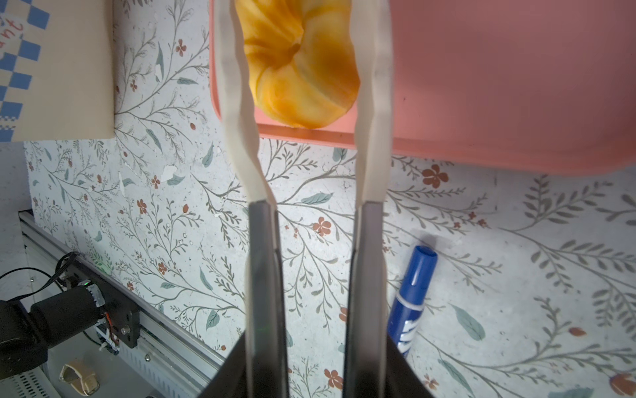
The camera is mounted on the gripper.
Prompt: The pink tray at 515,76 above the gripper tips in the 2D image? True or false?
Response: true

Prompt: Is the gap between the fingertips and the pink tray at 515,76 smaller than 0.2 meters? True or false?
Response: true

